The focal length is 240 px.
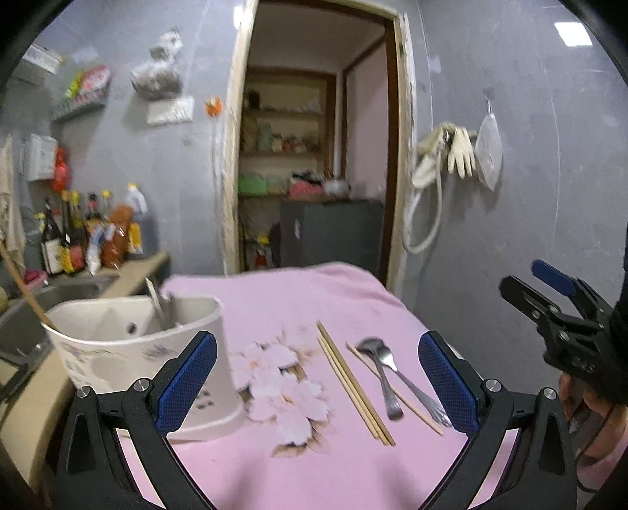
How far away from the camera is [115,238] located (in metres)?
0.545

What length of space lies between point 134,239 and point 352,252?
3.615 ft

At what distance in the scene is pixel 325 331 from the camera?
0.365 m

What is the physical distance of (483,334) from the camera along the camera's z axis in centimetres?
70.2

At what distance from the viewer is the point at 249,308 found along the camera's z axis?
41.2 cm

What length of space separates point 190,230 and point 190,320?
0.662m

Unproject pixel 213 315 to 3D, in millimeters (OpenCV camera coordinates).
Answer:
(-74, 37, 162)

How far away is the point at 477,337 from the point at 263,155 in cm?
201.4

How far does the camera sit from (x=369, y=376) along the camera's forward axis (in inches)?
10.61

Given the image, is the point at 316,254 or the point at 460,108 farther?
the point at 316,254

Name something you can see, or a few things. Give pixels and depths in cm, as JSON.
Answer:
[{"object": "chopsticks", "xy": [353, 385], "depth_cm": 25.7}, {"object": "white utensil holder", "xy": [141, 353], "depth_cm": 12.5}, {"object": "pink floral tablecloth", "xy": [274, 462], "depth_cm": 15.5}]

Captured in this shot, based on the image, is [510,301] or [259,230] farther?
[259,230]

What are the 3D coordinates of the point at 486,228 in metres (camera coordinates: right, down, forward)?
(0.599, -0.128, 0.686)

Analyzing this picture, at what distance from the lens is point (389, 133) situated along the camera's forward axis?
96.2 cm

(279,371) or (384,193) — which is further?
(384,193)

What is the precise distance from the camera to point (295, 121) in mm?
1925

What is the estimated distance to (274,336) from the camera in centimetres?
34.4

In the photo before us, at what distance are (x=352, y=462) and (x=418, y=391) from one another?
0.119m
